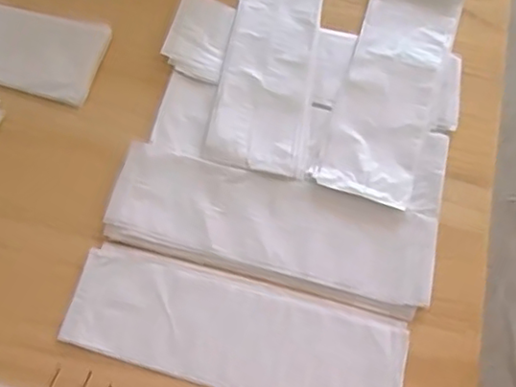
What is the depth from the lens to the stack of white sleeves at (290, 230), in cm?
52.0
